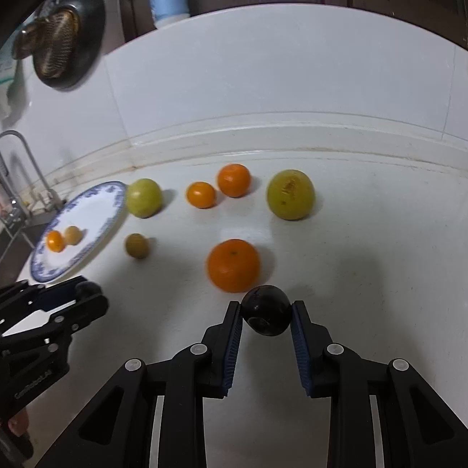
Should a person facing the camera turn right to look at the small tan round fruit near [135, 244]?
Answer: Yes
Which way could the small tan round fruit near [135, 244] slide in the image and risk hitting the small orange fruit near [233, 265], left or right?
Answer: Right
